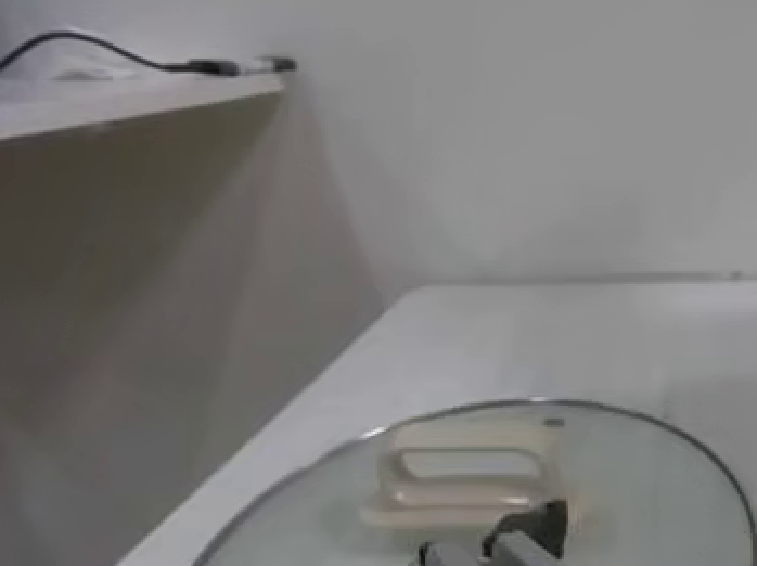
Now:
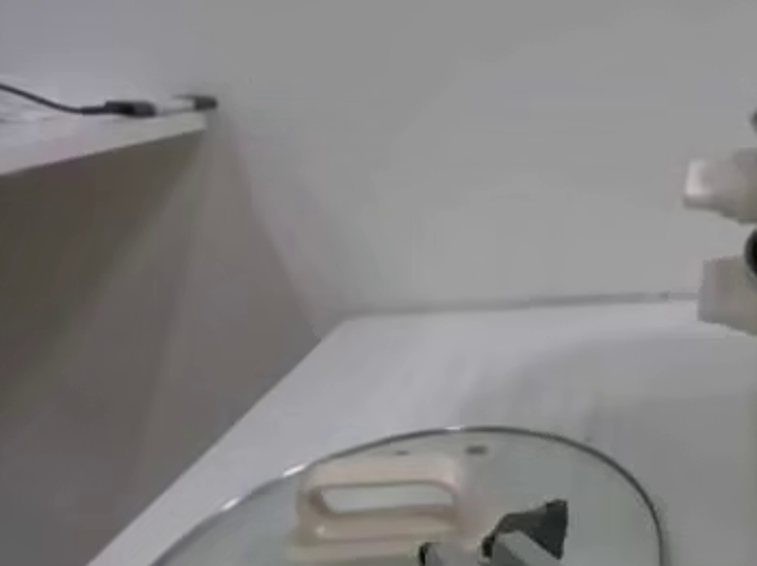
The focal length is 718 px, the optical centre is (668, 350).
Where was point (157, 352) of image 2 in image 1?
[228, 315]
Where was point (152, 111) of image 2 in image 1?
[235, 71]
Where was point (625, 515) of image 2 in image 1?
[711, 496]
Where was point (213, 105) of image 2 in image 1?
[292, 67]
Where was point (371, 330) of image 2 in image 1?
[440, 300]
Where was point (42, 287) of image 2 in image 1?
[122, 247]
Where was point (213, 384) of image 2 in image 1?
[281, 350]
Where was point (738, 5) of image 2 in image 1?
out of view
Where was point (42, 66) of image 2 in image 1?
[131, 25]
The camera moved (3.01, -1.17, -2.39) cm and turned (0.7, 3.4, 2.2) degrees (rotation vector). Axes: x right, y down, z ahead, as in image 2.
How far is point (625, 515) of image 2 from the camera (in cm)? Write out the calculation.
Match in image 1: (711, 496)
Lens distortion: small
With the camera's turn undone = (711, 496) rotated by (-0.7, -3.4, -2.2) degrees = (674, 504)
Shift in x = 674 - 625 = 49 px
Pixels from centre = 674 - 668 = 6 px
Depth = (focal length × move right - pixels from centre × move ahead) / shift = (718 × 3.01 - 6 × (-2.39)) / 49 = (2161.18 - (-14.34)) / 49 = 2175.52 / 49 = 44.4 cm
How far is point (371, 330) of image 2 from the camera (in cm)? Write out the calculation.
Match in image 1: (440, 300)
Lens distortion: small
With the camera's turn undone = (440, 300) rotated by (-0.7, -3.4, -2.2) degrees = (391, 318)
Shift in x = 391 - 371 = 20 px
Pixels from centre = 391 - 668 = -277 px
Depth = (focal length × move right - pixels from centre × move ahead) / shift = (718 × 3.01 - (-277) × (-2.39)) / 20 = (2161.18 - 662.03) / 20 = 1499.15 / 20 = 75.0 cm
